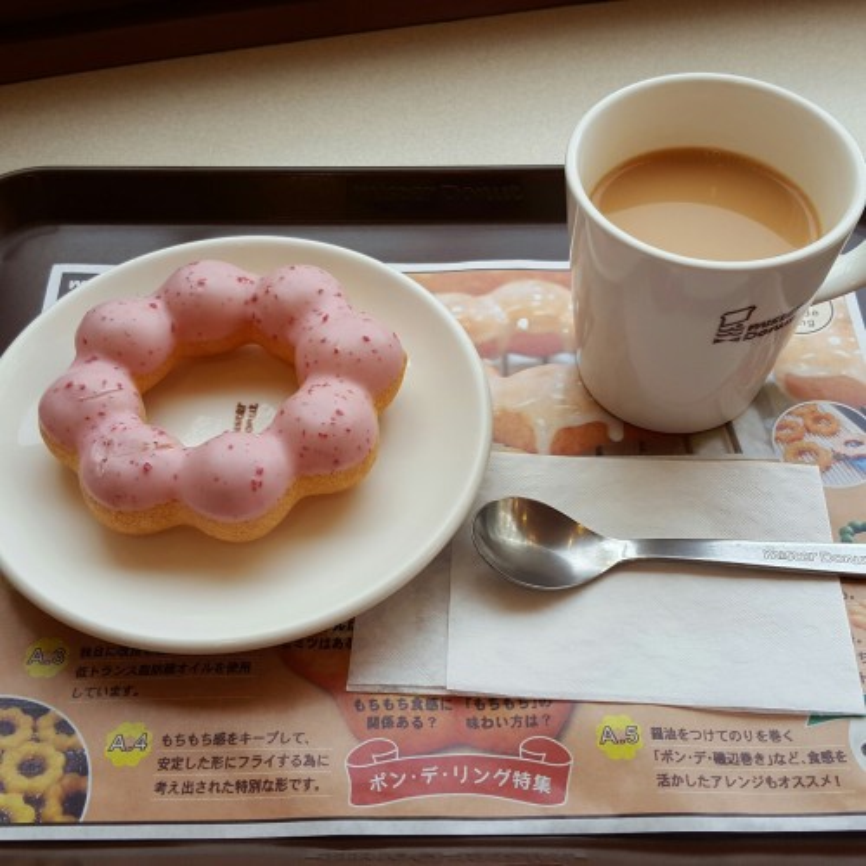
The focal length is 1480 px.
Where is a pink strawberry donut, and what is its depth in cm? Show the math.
Position in the image: (229, 459)
Opposite edges: (45, 442), (402, 355)
Size in pixels = √((402 − 45)² + (442 − 355)²) = 367 px
Real size ≈ 8.8 cm
Depth = focal length × real size ÷ size in pixels = 1480 × 8.8 ÷ 367 = 35.5 cm
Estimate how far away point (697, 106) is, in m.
0.370
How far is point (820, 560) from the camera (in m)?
0.354
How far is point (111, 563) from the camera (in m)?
0.351
